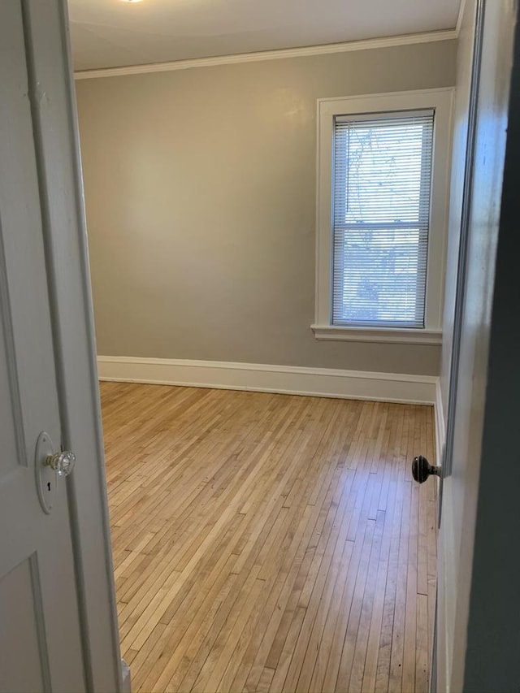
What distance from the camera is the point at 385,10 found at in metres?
3.23

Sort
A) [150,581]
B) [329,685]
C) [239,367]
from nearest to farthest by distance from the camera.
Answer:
[329,685] → [150,581] → [239,367]

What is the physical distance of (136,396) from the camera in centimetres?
452

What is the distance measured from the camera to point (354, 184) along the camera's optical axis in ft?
13.1

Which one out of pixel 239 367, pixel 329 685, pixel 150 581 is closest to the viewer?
pixel 329 685

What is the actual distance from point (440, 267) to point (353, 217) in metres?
0.79

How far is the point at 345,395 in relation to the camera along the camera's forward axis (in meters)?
4.34

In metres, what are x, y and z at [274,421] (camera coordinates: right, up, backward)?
(0.11, -0.57, -3.89)

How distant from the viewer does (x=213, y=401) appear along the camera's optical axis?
436 centimetres

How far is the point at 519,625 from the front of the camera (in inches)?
17.2

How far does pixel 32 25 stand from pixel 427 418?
354cm

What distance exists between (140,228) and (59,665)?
395cm

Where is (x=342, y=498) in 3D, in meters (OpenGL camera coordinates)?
(0.45, -0.82, -2.75)

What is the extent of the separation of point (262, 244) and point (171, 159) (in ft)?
3.56

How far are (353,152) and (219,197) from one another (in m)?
1.16

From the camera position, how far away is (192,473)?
3062 mm

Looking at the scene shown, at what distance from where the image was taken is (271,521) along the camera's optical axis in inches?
99.6

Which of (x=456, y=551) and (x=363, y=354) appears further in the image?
(x=363, y=354)

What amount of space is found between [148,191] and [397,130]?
2155 millimetres

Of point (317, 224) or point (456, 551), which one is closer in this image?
point (456, 551)

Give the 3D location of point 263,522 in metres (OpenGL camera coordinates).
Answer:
(0.02, -0.88, -2.52)

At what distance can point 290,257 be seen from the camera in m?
4.24

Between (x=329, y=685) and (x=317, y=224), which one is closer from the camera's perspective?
(x=329, y=685)
